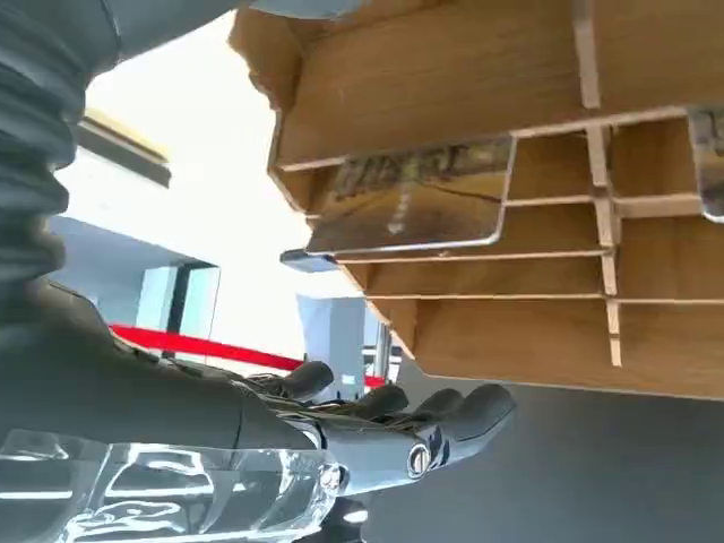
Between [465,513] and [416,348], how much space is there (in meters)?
0.111

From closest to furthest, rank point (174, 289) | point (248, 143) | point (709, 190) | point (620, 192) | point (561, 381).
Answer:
point (709, 190)
point (620, 192)
point (561, 381)
point (248, 143)
point (174, 289)

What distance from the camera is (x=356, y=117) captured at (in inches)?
5.80

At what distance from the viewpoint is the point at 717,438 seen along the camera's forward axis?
22.5cm

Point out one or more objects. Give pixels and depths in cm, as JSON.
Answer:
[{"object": "card", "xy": [412, 205], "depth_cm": 12.2}]

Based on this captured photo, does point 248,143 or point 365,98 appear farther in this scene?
point 248,143

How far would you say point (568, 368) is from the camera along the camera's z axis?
20.2 cm

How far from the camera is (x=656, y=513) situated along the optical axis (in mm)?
227

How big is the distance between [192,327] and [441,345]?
140.88 inches

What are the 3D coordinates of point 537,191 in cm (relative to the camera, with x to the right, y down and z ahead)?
(5.0, -2.2, 13.5)

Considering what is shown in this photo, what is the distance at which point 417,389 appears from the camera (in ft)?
1.069

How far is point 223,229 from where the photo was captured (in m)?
0.515

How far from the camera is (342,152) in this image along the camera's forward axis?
0.478 ft

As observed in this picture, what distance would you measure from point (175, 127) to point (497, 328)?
223mm

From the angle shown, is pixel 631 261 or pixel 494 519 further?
pixel 494 519

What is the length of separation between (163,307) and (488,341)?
154.55 inches

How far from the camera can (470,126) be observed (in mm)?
126

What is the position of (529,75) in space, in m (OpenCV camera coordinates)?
(0.043, -0.050, 0.122)
